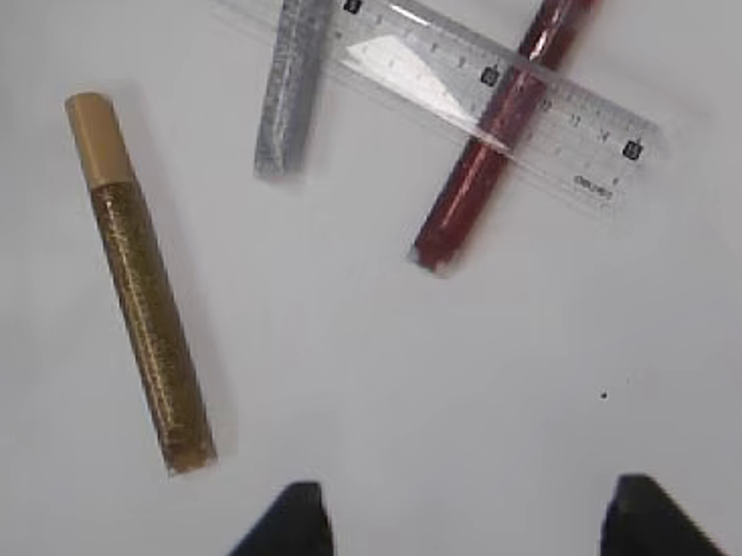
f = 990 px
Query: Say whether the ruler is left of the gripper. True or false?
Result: false
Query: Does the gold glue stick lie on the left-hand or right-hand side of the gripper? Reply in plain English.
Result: The side of the gripper that the gold glue stick is on is the left.
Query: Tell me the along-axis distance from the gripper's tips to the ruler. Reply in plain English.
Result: The approach depth from the fingertips to the ruler is about 19.4cm.
